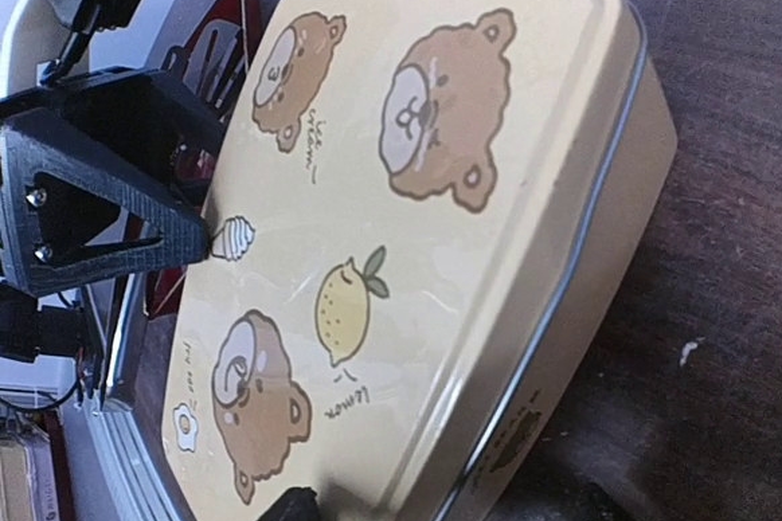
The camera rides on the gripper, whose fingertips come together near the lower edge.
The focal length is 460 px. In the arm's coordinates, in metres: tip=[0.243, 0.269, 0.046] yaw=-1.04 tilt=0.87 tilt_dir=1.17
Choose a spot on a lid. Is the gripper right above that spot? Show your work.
Lid: pixel (417, 94)
Spot straight below the gripper: (444, 511)
Gap right in the picture ≈ 0.014 m (as if seen from straight overhead; perspective puts the point's pixel left of the landing spot)
Gap up in the picture ≈ 0.083 m
Picture right, in the arm's axes = (cos(yaw), sin(yaw)) = (cos(-1.04), sin(-1.04)) = (0.506, -0.862)
Picture up, in the arm's axes = (-sin(yaw), cos(yaw)) = (0.862, 0.506)
Move = gap right * picture right + gap up * picture up = 0.014 * (0.506, -0.862) + 0.083 * (0.862, 0.506) = (0.079, 0.030) m
Target = tip + move = (0.243, 0.269) + (0.079, 0.030) = (0.322, 0.299) m
Length of the move = sqrt(0.079^2 + 0.030^2) = 0.085 m
Lined up (within 0.02 m)? 0.085 >= 0.02, so no
